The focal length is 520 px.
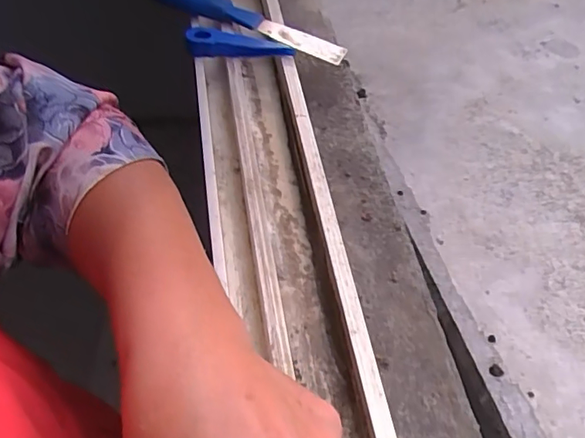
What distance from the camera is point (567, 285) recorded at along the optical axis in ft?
7.358

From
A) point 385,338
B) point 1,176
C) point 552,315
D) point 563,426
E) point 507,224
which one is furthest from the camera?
point 507,224

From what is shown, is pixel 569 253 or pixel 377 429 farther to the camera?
pixel 569 253

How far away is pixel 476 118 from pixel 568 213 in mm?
627

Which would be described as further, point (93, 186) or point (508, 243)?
point (508, 243)

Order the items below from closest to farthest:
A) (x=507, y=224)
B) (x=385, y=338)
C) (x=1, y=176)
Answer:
(x=1, y=176) < (x=385, y=338) < (x=507, y=224)

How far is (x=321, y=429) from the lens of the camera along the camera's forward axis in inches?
7.92

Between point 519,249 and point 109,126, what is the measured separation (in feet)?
7.622

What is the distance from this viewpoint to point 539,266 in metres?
2.279

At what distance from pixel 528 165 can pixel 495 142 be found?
0.189 m

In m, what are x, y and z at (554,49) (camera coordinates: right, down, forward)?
(1.244, -0.804, 2.481)

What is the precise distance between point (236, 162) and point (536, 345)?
2.157 metres

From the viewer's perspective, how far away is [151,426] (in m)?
0.176

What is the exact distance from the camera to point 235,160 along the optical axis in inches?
15.07

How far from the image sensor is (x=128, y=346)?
0.197m

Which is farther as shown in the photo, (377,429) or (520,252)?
(520,252)

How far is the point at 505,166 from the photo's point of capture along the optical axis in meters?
2.507

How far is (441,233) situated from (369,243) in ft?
7.169

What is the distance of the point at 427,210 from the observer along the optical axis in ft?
8.186

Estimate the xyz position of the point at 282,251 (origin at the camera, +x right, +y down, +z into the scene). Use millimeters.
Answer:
(-6, 21, 339)

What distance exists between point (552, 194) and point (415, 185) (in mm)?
627

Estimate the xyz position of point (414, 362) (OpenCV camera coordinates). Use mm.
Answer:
(71, 84, 307)

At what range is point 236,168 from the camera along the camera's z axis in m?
0.378
